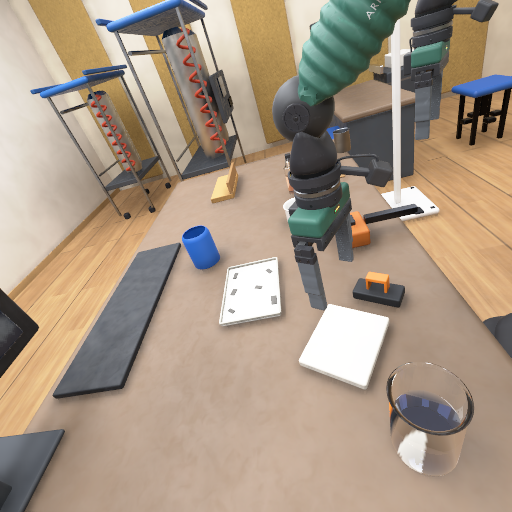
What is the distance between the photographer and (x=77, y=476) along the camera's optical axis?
529mm

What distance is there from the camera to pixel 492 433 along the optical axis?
41.4 centimetres

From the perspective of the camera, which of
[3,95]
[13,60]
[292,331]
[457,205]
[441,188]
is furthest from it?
[13,60]

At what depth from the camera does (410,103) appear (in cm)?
233.0

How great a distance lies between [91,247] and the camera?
3453mm

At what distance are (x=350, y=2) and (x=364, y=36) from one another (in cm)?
2.9

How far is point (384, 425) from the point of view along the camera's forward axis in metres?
0.46

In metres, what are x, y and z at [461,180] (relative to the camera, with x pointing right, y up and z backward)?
(1.670, 0.614, -2.403)

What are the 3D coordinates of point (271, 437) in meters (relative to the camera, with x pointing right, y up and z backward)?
(0.026, -0.301, -0.491)

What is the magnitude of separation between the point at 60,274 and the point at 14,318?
9.549 ft

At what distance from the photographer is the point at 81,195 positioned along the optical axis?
4227 millimetres

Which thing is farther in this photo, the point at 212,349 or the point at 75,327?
the point at 75,327

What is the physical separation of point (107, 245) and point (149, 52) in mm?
2032

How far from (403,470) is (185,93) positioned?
314.6 cm

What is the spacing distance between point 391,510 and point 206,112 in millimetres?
3066

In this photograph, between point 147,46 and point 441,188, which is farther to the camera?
point 147,46

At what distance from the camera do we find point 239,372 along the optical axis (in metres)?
0.61

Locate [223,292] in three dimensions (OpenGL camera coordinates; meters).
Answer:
(-0.091, -0.103, -0.831)

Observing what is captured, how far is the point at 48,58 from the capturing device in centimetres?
403.5

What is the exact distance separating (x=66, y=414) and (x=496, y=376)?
2.722 feet

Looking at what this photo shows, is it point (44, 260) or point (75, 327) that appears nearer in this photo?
point (75, 327)

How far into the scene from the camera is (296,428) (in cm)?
49.1

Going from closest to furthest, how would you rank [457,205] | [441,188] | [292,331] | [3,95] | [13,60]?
[292,331], [457,205], [441,188], [3,95], [13,60]
